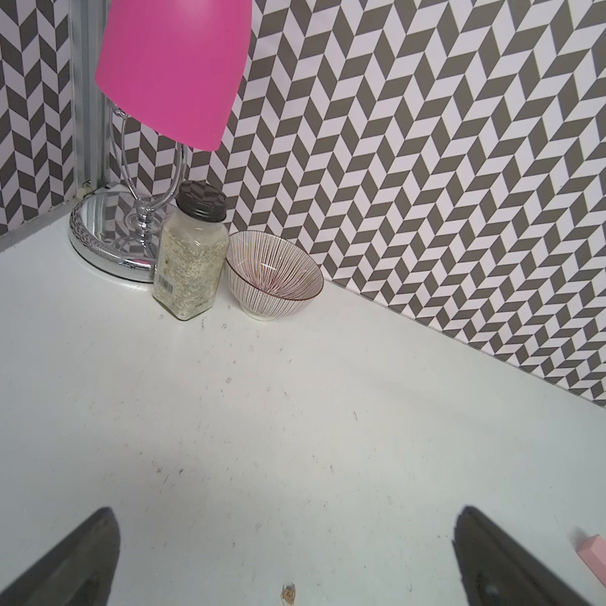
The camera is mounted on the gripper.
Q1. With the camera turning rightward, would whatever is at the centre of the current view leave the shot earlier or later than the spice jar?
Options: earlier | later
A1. later

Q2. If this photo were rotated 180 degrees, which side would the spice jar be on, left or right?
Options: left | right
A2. right

